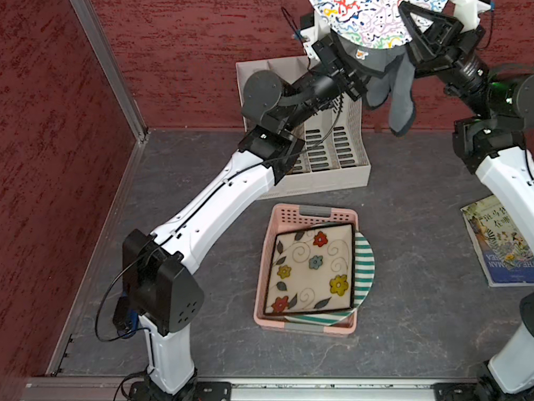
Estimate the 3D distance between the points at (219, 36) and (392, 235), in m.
0.69
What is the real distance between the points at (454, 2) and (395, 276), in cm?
63.4
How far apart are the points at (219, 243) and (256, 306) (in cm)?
24.2
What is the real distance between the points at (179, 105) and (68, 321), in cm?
64.9
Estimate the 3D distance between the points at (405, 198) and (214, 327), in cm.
59.1
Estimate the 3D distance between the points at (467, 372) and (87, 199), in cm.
97.7
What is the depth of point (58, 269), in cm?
86.0
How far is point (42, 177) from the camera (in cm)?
81.3
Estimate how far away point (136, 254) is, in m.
0.47
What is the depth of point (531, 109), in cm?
47.2
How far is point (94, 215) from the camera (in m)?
1.02
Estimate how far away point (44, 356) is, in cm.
84.1
